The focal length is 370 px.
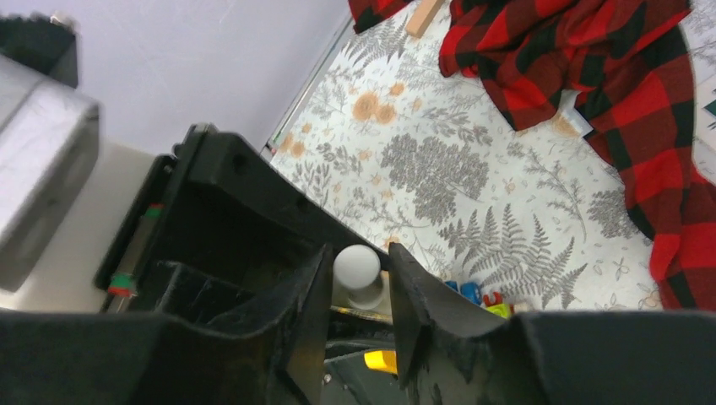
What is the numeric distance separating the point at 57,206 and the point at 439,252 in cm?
39.5

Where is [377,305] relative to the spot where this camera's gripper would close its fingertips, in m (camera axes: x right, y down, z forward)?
(0.007, 0.021, -0.002)

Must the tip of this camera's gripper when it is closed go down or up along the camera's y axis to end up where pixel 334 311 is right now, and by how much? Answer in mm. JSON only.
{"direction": "down", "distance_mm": 23}

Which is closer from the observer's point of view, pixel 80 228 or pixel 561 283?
pixel 80 228

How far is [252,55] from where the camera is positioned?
0.621 meters

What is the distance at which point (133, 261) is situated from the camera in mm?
111

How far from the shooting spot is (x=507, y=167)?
1.362ft

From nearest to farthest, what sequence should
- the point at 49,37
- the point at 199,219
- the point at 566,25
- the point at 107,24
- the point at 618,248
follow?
the point at 49,37, the point at 199,219, the point at 566,25, the point at 618,248, the point at 107,24

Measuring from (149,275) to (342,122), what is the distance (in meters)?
0.491

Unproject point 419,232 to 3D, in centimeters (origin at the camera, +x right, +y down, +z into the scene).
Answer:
(7.3, 3.2, 46.1)

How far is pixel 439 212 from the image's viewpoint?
0.451 metres

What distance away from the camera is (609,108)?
0.333 meters

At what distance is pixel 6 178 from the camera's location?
67mm

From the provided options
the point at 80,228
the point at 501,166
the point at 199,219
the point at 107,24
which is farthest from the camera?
the point at 107,24

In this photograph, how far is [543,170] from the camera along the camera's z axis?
39.2cm

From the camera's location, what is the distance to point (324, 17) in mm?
660

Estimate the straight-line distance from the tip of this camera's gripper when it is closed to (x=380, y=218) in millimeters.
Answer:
349

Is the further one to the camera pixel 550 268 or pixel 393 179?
pixel 393 179

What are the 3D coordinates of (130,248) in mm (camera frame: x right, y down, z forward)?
(-73, 13, 114)

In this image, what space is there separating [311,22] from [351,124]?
0.770 ft

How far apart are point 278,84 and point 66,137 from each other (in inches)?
25.75

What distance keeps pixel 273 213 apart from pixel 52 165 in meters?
0.072

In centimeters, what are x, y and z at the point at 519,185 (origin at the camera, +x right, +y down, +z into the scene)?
(17.5, -2.4, 40.3)

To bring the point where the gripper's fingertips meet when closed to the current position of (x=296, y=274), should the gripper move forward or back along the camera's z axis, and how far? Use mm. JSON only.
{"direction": "back", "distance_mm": 41}

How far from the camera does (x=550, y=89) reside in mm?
346

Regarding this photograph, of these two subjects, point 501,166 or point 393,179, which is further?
point 393,179

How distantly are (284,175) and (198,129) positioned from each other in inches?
19.42
